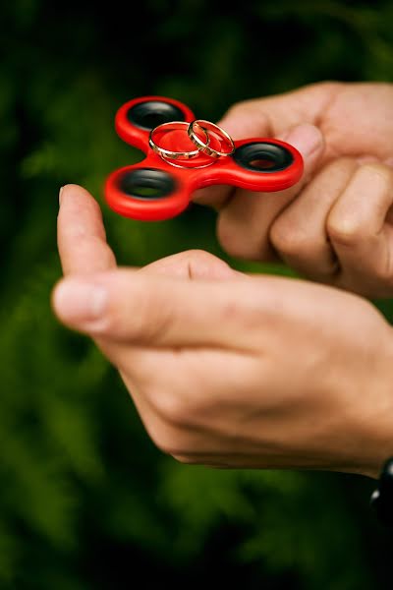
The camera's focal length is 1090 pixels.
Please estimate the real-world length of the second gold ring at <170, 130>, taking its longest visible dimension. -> 2.1 centimetres
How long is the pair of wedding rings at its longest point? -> 3.0 centimetres
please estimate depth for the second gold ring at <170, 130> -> 40.2 centimetres
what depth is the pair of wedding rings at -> 38.1 centimetres
